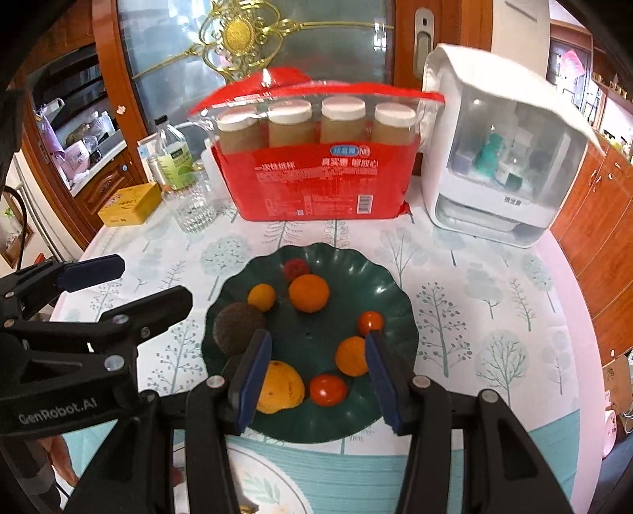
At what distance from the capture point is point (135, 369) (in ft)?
0.197

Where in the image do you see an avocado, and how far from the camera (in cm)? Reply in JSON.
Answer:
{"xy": [237, 328], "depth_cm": 22.1}

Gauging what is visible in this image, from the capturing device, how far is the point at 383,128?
0.253 m

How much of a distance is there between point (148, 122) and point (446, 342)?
781 millimetres

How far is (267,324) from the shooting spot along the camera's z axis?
27.9cm

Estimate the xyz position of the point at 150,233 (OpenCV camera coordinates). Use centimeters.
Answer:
(-34.9, -8.1, 41.2)

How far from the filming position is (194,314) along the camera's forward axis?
0.975 feet

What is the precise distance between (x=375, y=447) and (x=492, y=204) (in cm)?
35.0

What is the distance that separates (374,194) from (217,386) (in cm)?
32.7

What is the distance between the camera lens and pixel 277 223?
396 millimetres

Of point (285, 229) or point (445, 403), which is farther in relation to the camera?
point (285, 229)

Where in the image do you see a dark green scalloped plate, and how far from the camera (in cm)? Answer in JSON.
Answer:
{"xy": [392, 285], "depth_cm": 28.2}

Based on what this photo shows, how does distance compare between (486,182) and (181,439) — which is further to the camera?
(486,182)

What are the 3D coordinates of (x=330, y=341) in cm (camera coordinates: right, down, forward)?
(1.4, 7.8, 26.2)

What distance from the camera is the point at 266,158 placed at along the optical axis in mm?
281

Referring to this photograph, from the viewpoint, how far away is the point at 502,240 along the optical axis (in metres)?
0.341

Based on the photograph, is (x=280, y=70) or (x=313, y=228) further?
(x=313, y=228)

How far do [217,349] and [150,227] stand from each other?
1.154ft

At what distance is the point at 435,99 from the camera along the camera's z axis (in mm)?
220
